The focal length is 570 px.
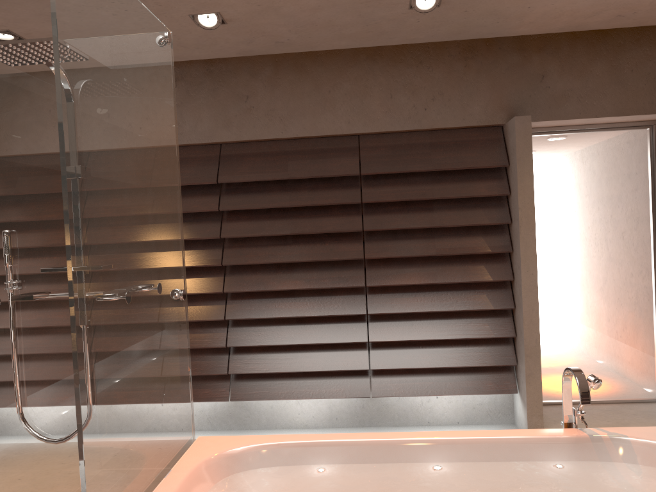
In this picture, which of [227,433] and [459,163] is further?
[227,433]

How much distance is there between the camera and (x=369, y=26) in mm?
3259

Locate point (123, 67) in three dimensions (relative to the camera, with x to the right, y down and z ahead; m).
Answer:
(-0.67, -0.59, 1.87)

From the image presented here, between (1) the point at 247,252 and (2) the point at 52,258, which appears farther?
(1) the point at 247,252

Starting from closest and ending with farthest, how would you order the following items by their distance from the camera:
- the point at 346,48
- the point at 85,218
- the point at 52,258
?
the point at 85,218, the point at 52,258, the point at 346,48

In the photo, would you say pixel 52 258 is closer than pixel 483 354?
Yes

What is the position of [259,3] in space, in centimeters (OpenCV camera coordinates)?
(-35, -122, 285)

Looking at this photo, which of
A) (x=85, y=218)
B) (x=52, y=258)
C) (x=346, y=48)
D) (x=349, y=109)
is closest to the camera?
(x=85, y=218)

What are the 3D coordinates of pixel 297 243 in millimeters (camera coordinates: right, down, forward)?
(-211, -20, 3935)

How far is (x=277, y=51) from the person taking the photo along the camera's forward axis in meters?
3.62

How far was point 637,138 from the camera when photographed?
402cm

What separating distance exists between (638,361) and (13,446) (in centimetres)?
393

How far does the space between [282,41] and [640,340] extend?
322 centimetres

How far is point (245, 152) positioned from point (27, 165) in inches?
69.0

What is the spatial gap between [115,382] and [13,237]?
110 centimetres

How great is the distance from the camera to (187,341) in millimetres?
2369

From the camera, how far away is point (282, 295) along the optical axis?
3966 millimetres

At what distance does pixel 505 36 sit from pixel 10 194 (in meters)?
2.92

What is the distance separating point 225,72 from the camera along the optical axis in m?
3.95

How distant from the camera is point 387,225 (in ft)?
12.6

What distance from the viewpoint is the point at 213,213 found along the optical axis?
13.1ft

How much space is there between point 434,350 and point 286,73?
215 cm

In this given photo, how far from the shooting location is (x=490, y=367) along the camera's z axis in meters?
3.88
